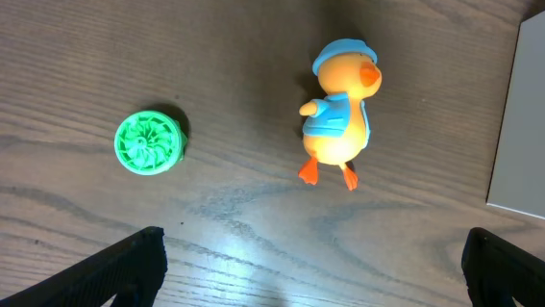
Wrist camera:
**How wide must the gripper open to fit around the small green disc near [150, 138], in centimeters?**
5.4 cm

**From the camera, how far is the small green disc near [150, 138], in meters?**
0.250 m

